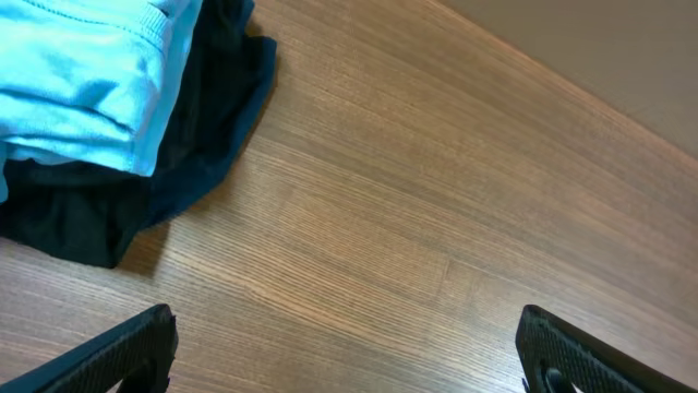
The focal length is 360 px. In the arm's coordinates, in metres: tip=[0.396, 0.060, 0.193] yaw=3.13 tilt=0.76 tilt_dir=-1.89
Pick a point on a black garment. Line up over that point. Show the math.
Black garment: at (79, 206)
Where the gripper would land: (276, 300)
Offset right in the picture ≈ -0.124 m
Offset up in the picture ≈ 0.054 m
Picture right, in the arm's axes = (cos(yaw), sin(yaw)) = (cos(3.13), sin(3.13)) = (-1.000, 0.012)
Picture up, in the arm's axes = (-sin(yaw), cos(yaw)) = (-0.012, -1.000)
Move = offset right * picture right + offset up * picture up = -0.124 * (-1.000, 0.012) + 0.054 * (-0.012, -1.000) = (0.123, -0.055) m
Goal = tip + move = (0.396, 0.060) + (0.123, -0.055) = (0.519, 0.005) m
Distance to move = sqrt(0.123^2 + (-0.055)^2) = 0.135 m
Already lined up (within 0.02 m)? 0.135 >= 0.02, so no
